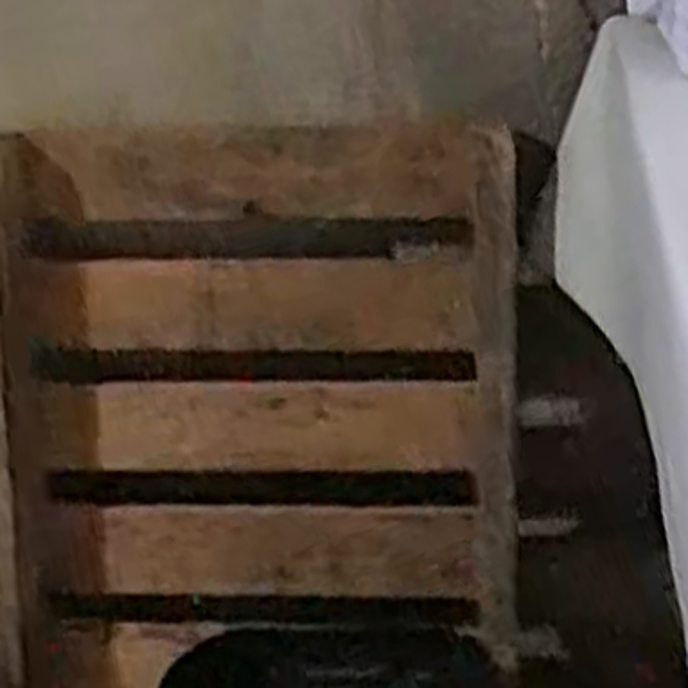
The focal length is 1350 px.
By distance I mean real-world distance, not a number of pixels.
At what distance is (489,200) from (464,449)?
23.0cm

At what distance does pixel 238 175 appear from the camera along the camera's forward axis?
1.180 metres

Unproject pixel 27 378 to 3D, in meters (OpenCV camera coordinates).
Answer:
(-0.296, 0.031, 1.277)

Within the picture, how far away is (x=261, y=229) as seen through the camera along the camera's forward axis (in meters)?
1.207

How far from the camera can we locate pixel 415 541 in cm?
126.6

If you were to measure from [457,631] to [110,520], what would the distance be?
34.7 cm

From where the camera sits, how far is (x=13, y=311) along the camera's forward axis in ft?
4.086

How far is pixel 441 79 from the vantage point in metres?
1.242

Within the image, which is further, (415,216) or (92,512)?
(92,512)

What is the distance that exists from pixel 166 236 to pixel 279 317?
12.6 centimetres

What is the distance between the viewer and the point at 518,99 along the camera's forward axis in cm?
126.4

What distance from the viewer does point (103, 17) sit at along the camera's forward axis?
117.1cm

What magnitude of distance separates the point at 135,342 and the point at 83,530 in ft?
0.631

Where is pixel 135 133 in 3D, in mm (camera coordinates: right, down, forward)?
(-178, -179, 1143)

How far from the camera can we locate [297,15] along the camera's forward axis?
120.2 cm

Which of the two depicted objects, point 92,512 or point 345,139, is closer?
point 345,139

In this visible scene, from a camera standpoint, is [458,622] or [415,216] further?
[458,622]

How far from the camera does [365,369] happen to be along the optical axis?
4.064ft

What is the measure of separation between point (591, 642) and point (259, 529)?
38.8 cm

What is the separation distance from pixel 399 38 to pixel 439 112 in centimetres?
8.5

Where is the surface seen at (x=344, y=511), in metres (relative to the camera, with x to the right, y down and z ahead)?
(0.000, 0.156, 1.283)
